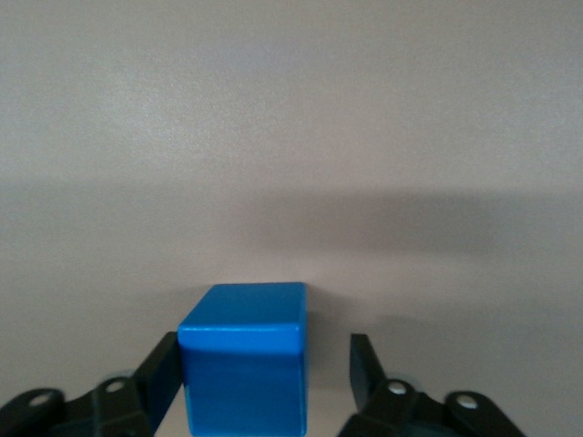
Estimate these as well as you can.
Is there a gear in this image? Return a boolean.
false
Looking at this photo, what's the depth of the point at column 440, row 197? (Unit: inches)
approx. 7 inches
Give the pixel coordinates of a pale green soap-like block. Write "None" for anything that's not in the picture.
None
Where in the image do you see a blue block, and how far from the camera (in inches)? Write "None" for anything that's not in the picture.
column 243, row 360, 5 inches
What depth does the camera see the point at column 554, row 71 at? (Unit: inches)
approx. 6 inches
